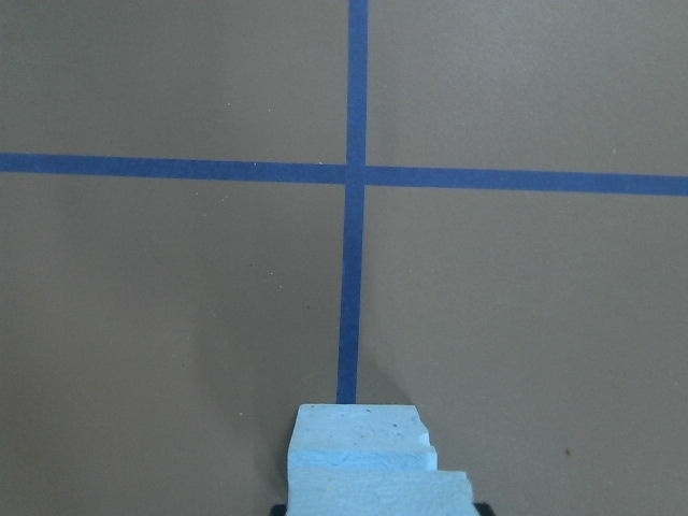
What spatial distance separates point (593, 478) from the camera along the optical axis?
0.253 m

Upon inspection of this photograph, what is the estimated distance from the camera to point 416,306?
0.838 ft

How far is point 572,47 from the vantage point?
10.01 inches

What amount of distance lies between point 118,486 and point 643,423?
0.271m

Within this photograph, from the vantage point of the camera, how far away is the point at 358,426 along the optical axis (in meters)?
0.222

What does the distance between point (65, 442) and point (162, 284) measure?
0.097 meters

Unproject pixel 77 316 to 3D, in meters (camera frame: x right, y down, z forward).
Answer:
(-0.138, 0.029, 0.259)

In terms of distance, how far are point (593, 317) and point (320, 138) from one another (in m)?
0.167

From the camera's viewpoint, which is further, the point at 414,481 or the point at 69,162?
the point at 69,162

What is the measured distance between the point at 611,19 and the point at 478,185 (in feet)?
0.358

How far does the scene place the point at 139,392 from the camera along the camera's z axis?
0.258 metres

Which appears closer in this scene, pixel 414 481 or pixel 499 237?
pixel 414 481

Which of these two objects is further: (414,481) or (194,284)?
(194,284)

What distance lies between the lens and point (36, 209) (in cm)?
25.9

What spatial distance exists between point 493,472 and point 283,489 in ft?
0.355

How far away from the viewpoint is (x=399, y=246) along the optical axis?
256 millimetres

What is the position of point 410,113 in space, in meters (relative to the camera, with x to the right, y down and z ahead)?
(0.034, -0.075, 0.255)

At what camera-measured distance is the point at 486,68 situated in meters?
0.255

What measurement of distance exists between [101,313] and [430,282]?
171 mm

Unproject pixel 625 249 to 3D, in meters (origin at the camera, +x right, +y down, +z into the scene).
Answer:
(0.143, -0.005, 0.253)

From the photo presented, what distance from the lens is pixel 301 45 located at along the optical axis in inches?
10.11
